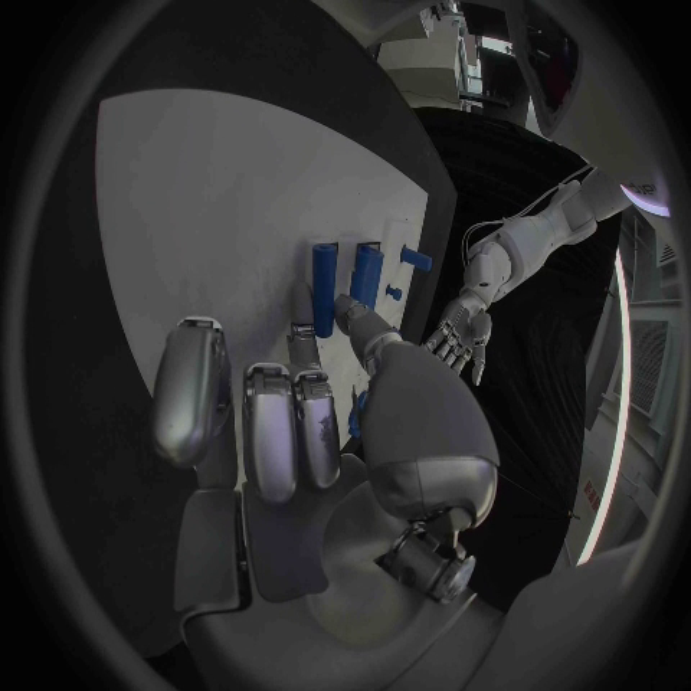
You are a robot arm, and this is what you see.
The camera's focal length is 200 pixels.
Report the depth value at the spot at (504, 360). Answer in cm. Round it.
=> I'd say 78 cm.
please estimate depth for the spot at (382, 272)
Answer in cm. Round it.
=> It's about 22 cm away.
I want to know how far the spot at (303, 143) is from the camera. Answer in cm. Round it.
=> Roughly 9 cm from the viewpoint.
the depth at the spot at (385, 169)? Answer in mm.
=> It's roughly 166 mm from the lens.
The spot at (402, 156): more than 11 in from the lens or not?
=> Nope.
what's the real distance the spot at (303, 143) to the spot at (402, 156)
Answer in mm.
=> About 159 mm, straight-line.
